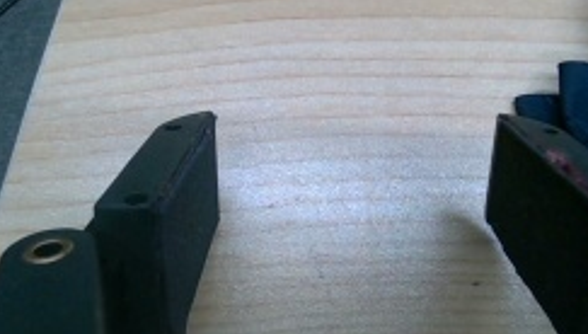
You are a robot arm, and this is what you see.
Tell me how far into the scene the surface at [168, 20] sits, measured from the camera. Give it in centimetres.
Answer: 13.2
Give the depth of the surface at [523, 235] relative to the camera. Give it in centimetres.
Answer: 8.5
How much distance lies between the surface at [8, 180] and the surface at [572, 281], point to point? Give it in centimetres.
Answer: 10.7
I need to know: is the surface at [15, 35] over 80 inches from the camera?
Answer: no
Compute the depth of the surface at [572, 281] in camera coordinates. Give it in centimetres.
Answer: 7.3
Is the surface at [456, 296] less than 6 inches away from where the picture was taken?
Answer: yes
